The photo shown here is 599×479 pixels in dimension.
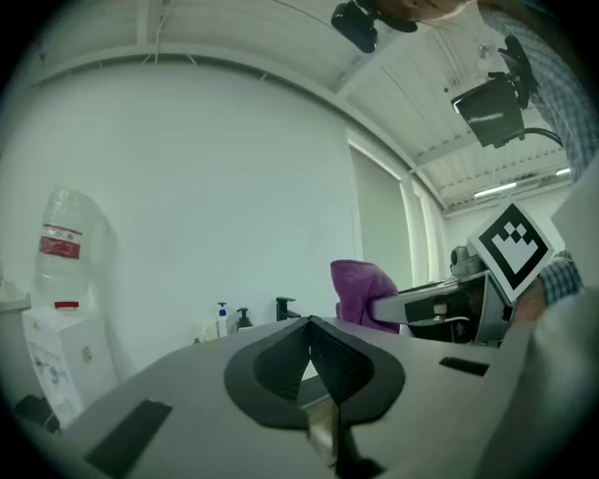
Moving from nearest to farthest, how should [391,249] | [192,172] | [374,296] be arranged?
[374,296] < [192,172] < [391,249]

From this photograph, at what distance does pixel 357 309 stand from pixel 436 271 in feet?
12.987

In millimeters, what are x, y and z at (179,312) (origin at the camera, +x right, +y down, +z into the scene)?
(-547, 333, 527)

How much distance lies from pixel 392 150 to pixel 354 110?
1067 millimetres

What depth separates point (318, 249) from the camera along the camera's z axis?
956mm

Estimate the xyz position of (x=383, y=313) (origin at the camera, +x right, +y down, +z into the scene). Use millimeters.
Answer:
(89, 79, 134)

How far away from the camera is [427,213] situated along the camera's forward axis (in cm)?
279.6

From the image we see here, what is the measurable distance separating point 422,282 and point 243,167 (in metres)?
3.258

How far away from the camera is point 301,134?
1069 mm

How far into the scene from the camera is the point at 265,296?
73.8 cm

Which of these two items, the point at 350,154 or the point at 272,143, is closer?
the point at 272,143

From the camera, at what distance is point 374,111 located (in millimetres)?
1453

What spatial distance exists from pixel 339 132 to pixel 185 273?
1796 millimetres

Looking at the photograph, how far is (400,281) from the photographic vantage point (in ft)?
6.137

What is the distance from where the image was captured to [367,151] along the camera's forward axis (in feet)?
6.032

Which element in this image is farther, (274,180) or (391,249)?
(391,249)

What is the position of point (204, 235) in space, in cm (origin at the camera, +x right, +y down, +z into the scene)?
(-45.6, -2.0, 64.2)

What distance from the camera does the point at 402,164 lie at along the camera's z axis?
2.213 meters

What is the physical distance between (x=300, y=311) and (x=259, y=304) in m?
0.254

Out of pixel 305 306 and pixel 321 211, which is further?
pixel 321 211

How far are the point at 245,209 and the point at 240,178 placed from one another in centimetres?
18.6

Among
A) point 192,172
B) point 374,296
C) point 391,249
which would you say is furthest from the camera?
point 391,249

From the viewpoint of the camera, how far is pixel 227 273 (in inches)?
26.32
